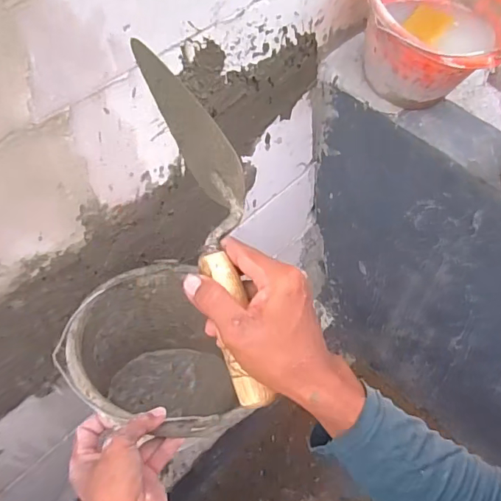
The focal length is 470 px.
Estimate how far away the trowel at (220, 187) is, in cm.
39.3
